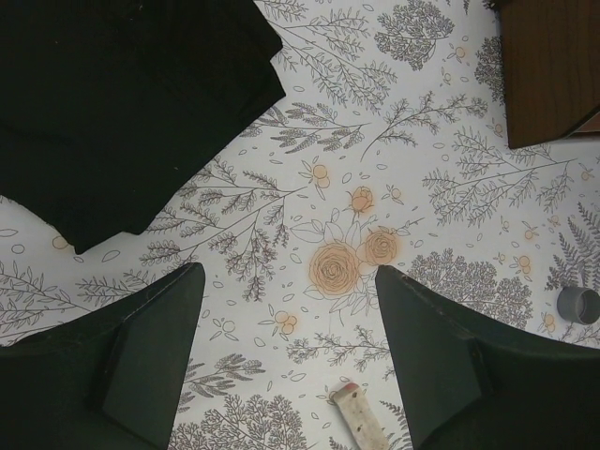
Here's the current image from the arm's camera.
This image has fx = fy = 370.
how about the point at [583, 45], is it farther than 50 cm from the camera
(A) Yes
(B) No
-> (B)
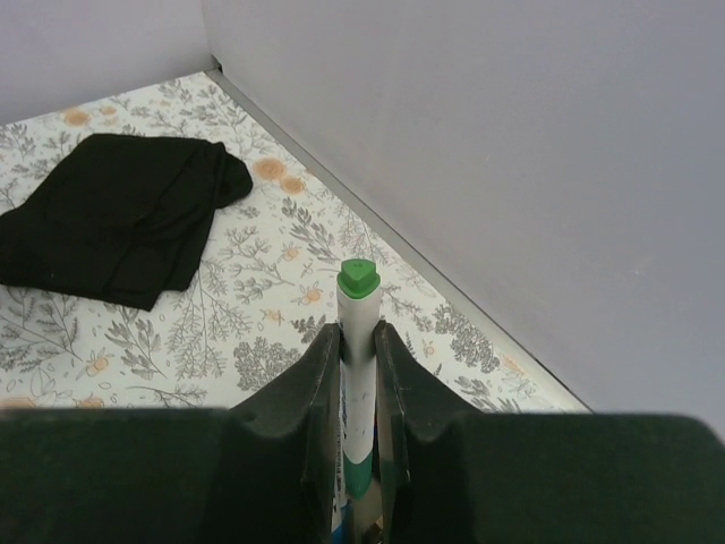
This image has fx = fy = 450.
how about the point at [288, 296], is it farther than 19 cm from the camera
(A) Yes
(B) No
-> (A)
